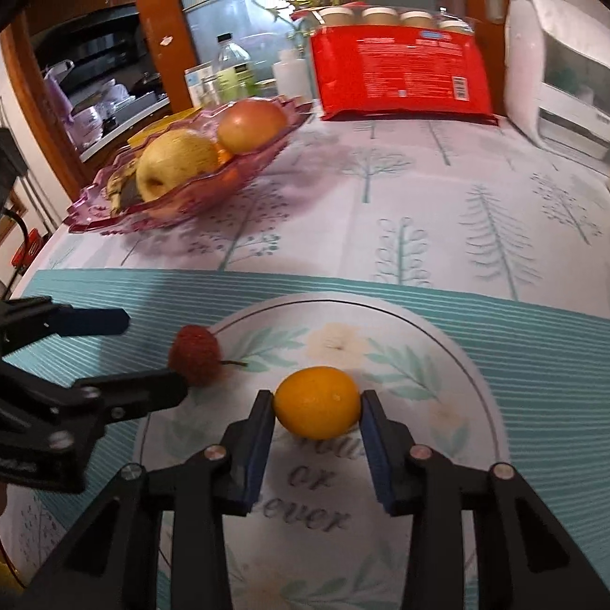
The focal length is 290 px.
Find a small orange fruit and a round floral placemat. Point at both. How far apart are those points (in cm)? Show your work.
Small orange fruit: pixel (317, 403), depth ~ 10.5 cm
Round floral placemat: pixel (470, 375), depth ~ 13.5 cm
Offset in the image plane ~ 8.1 cm
Depth offset = 13.5 - 10.5 = 3.0 cm
Total distance = sqrt(offset in the image plane**2 + depth offset**2) = sqrt(8.1**2 + 3.0**2) = 8.6 cm
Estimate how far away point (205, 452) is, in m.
0.07
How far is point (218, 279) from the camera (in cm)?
19.8
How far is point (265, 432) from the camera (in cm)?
9.5
